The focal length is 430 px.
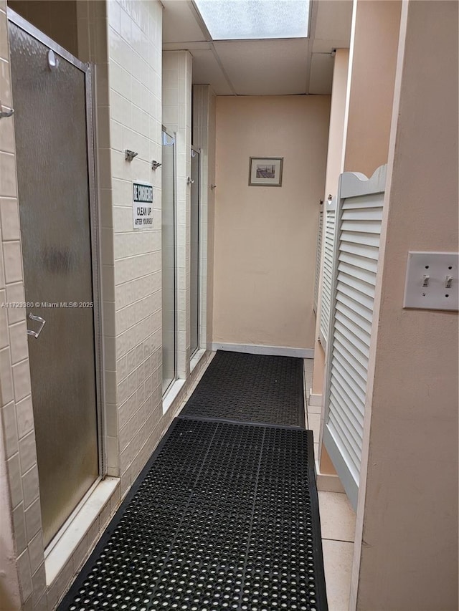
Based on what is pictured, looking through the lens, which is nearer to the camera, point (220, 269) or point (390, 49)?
point (390, 49)

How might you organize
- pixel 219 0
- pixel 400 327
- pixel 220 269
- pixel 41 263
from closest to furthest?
pixel 400 327 → pixel 41 263 → pixel 219 0 → pixel 220 269

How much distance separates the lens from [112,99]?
5.74 ft

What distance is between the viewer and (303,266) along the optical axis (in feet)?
13.3

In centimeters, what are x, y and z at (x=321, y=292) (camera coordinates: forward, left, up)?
(301, -64, 9)

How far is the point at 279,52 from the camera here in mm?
2820

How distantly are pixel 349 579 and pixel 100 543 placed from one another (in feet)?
3.22

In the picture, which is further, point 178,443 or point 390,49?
point 178,443

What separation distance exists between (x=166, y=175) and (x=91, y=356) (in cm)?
147

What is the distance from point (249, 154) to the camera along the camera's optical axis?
392cm

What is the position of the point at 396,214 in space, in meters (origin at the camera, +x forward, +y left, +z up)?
(0.96, -0.37, 0.20)

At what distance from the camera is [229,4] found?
2229 millimetres

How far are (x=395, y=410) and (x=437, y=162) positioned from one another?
1.88 ft

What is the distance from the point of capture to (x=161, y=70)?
2.30m

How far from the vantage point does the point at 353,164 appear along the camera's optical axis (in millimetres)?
1939

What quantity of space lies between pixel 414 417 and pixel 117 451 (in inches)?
54.7

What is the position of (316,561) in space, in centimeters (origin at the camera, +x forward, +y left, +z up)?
(167, -34, -100)

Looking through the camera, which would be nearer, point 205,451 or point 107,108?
point 107,108

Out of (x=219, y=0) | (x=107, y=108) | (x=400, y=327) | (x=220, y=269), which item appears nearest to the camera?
(x=400, y=327)

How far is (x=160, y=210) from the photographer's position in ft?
7.95

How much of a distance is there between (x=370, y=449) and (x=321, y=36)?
2.48 meters

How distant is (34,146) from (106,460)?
4.47ft

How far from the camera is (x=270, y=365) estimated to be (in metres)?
3.90
